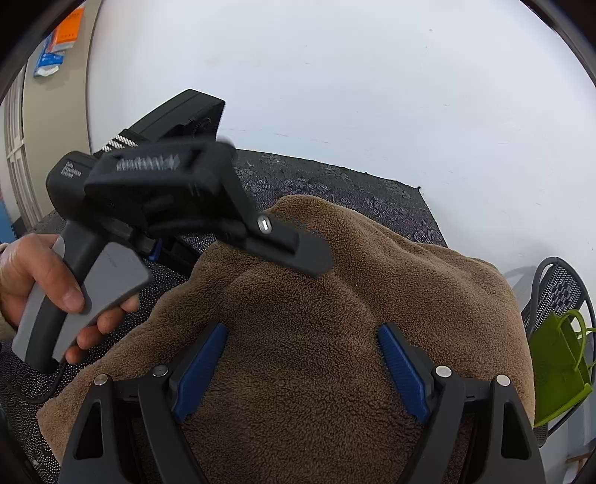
- Find the depth of pixel <432, 162>. Measure in millimeters. No need to be exact. Leave out the unit.
= 480
- Next, the distance between pixel <302, 387> and pixel <432, 162>. Measure in millimeters. No need to be exact. Leave out the unit.
= 590
- What's the straight distance from pixel <169, 432> over to pixel <313, 395>, in millimeters? No need to be exact. Leave out the unit.
= 70
- how far between pixel <415, 230> and pixel <263, 444>
Measure in millimeters. No need to be exact. Leave out the unit.
= 383
- camera to pixel <206, 258> distance pls
Measure in millimeters. No need to be exact. Leave out the unit.
= 140
- From this vantage point, how far off is pixel <263, 444>, in millimeters? No need to be exact. Leave out the unit.
= 77
- Is pixel <302, 387> more in the foreground than pixel <415, 230>?
= Yes.
